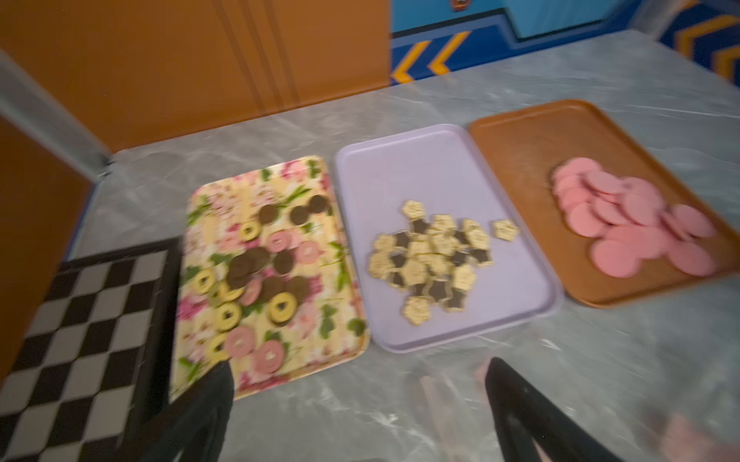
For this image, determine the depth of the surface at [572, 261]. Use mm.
It's 314 mm away.
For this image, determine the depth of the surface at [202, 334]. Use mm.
It's 299 mm away.
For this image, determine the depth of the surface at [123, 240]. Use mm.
It's 391 mm away.
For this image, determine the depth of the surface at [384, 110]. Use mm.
It's 499 mm away.
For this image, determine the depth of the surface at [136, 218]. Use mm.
It's 410 mm away.
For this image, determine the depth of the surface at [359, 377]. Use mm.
It's 273 mm away.
